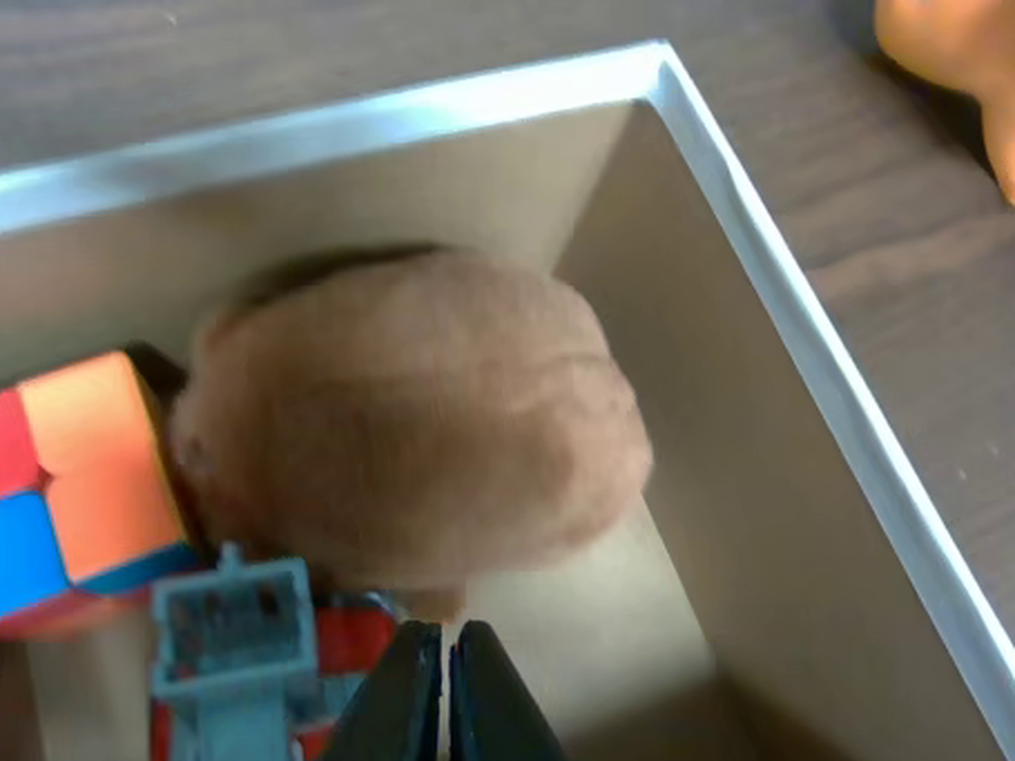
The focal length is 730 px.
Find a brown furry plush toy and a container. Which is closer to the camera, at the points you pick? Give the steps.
Brown furry plush toy: at (413, 442), depth ≈ 13.4 cm
Container: at (766, 654), depth ≈ 18.4 cm
Depths: 13.4 < 18.4
Answer: brown furry plush toy
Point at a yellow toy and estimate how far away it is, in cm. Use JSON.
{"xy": [1013, 52], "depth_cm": 26.3}
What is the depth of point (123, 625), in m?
0.197
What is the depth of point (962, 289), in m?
0.269
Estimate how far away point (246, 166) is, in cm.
14.5
